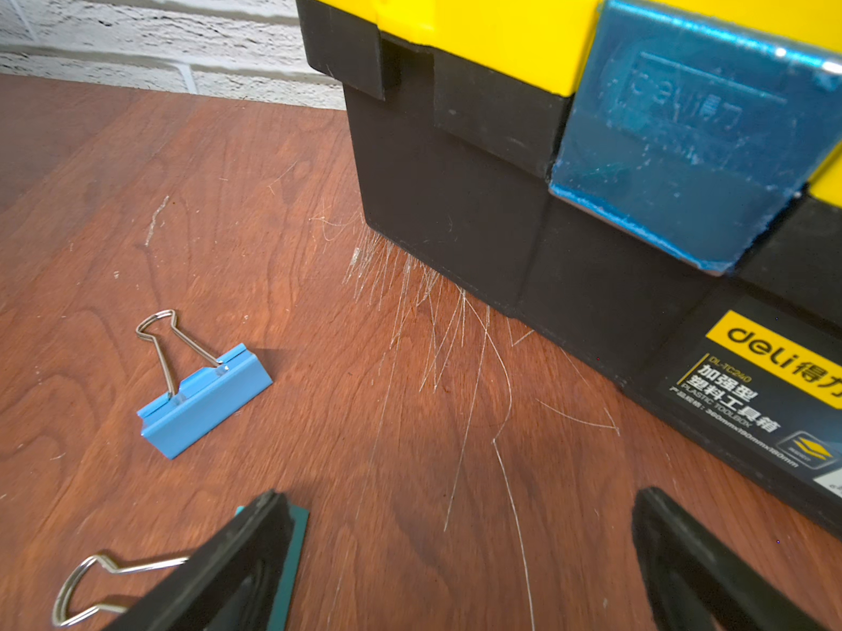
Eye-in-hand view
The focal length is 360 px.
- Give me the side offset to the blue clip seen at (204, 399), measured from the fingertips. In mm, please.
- Looks like 118 millimeters left.
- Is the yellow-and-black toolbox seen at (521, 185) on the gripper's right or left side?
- It's right for the yellow-and-black toolbox seen at (521, 185).
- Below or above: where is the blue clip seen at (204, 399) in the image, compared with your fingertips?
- The blue clip seen at (204, 399) appears above the fingertips in the image.
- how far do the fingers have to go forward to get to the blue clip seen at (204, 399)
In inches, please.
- Roughly 2.5 inches.
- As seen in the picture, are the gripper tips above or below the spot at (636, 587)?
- The gripper tips appear above the spot at (636, 587) in the picture.
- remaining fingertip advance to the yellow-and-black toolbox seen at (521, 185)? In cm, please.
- 9.4 centimeters forward.
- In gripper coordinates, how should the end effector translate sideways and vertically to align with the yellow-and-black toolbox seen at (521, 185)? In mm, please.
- You'd move 23 millimeters right and 63 millimeters up.
